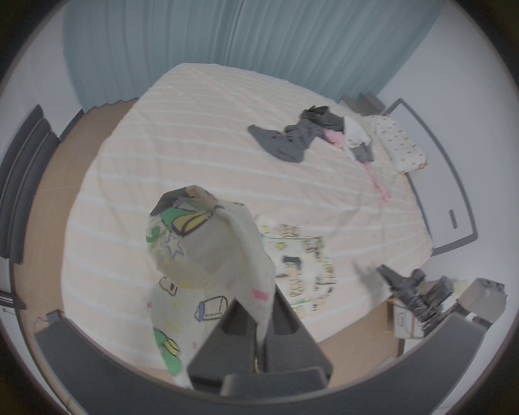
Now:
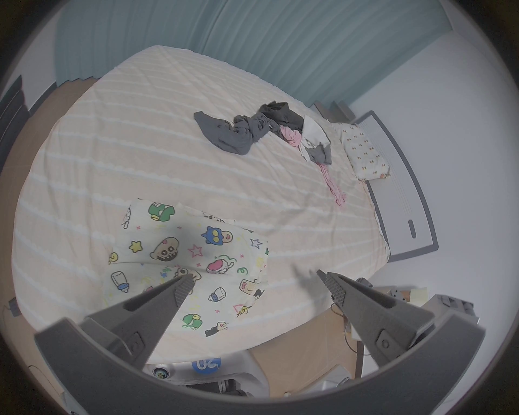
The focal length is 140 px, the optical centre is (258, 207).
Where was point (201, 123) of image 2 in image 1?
[257, 136]
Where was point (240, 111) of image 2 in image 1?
[286, 120]
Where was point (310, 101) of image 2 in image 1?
[338, 97]
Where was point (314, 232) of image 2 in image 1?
[368, 231]
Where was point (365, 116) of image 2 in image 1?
[395, 105]
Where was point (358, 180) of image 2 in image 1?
[398, 173]
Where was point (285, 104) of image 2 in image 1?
[327, 107]
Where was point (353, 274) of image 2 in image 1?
[402, 269]
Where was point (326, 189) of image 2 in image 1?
[373, 187]
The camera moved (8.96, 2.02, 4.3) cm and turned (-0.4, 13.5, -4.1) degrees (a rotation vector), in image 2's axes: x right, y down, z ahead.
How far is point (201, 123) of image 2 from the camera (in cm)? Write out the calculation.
Same point in image 1: (257, 136)
Lens distortion: too large to triangulate
Depth by eye ≈ 38.1 cm
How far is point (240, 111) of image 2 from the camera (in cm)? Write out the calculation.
Same point in image 1: (286, 120)
Lens distortion: too large to triangulate
Depth by eye ≈ 51.3 cm
